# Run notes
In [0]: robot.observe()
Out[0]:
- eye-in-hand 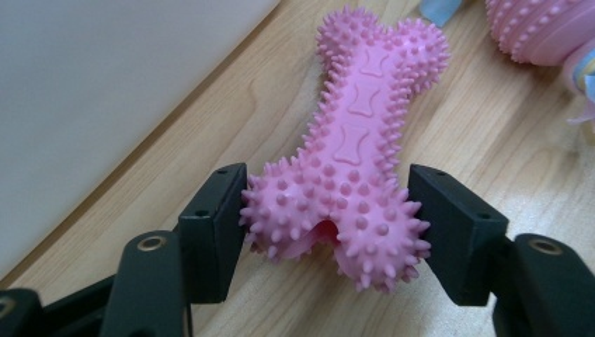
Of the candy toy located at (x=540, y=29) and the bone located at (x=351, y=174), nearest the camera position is the bone.
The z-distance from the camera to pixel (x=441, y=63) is 123 mm.
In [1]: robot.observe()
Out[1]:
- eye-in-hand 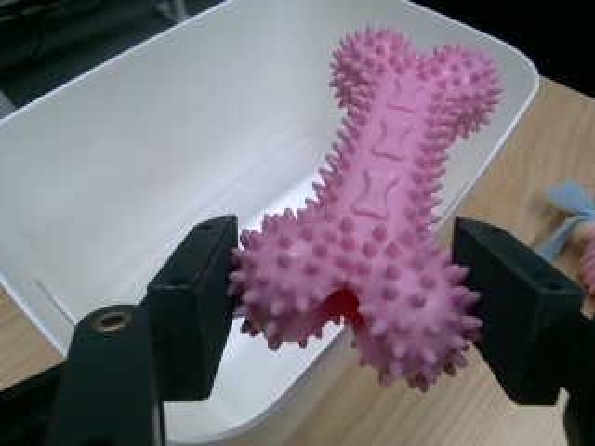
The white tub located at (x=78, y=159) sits 223 mm from the camera.
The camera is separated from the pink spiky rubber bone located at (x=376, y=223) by 86 mm.
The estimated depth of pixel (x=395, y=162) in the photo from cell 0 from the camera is 92 mm.
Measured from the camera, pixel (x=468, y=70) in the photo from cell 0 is 151 mm away.
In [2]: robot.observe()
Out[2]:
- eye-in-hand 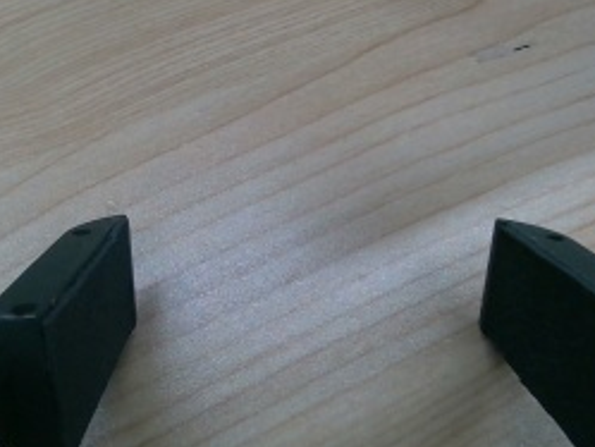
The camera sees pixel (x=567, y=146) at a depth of 132 mm.
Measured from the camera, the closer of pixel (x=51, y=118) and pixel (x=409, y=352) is pixel (x=409, y=352).
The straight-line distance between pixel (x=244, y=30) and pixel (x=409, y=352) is 97 mm.
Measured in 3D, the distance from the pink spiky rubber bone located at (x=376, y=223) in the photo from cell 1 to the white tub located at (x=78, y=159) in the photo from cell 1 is 197 mm.
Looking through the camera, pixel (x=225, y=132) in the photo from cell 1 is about 304 mm away.
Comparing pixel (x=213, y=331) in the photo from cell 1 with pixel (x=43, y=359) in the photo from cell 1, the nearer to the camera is pixel (x=213, y=331) in the photo from cell 1.
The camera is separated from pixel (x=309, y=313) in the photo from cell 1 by 84 mm.
